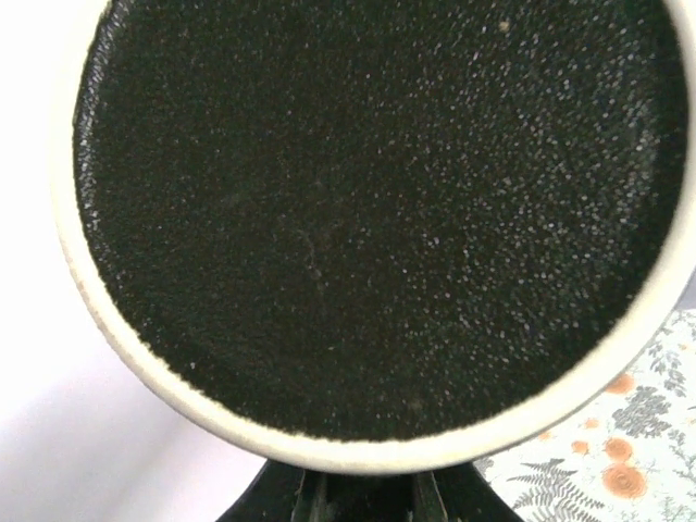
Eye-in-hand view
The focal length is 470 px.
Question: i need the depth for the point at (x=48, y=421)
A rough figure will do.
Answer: 14 in

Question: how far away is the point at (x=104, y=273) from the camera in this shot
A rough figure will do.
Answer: 3 in

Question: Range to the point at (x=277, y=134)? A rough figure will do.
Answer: 3 in

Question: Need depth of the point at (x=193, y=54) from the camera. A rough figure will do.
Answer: 3 in

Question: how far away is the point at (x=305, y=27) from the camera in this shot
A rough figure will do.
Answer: 3 in

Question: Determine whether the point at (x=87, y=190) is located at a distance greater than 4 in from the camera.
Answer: No

